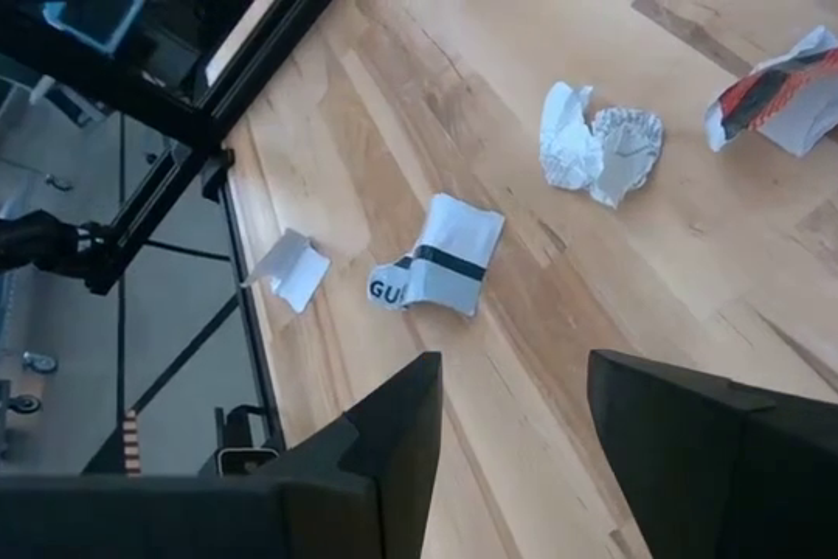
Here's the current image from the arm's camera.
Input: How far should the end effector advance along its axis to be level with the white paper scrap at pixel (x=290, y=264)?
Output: 11.5in from the fingertips.
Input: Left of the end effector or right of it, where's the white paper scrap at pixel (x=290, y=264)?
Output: The answer is left.
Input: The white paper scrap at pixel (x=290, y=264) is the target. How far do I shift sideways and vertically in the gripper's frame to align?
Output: It's 6.1in to the left and 2.9in down in the gripper's frame.
